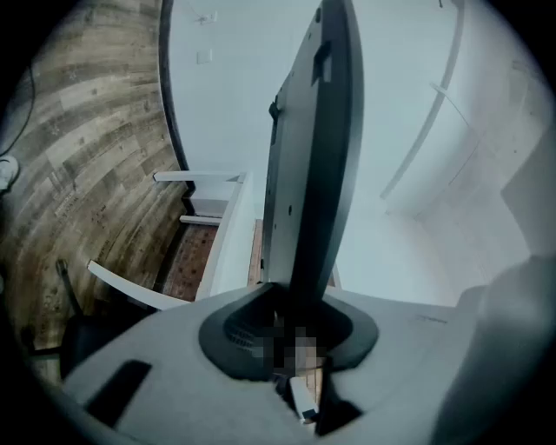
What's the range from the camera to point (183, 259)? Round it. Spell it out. one hundred one centimetres
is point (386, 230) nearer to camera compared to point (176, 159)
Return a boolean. false
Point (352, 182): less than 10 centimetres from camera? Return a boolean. true
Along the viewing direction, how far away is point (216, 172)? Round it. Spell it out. eighty-five centimetres
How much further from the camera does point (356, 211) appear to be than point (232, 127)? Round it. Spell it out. sixty-one centimetres
